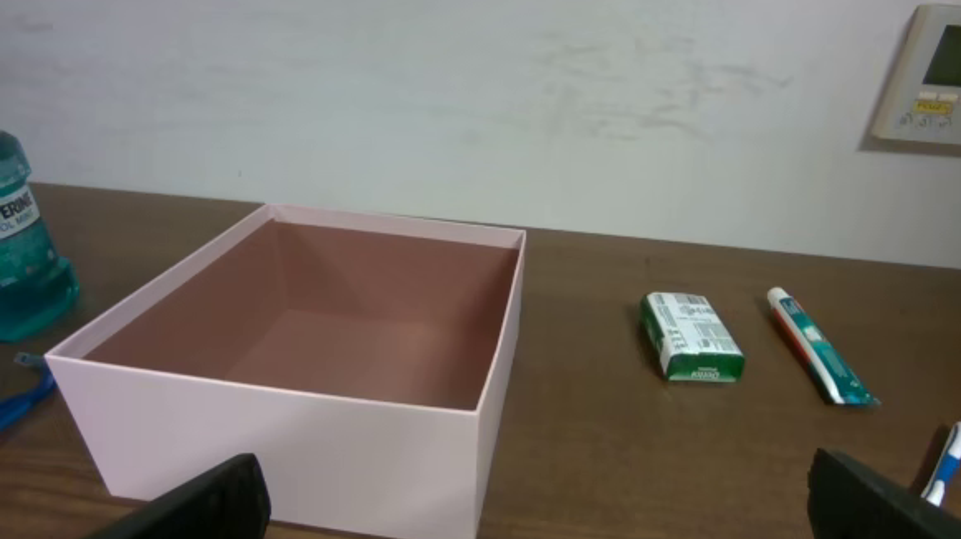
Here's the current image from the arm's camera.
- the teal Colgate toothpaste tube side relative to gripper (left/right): right
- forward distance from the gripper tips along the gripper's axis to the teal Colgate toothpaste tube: 10.2 inches
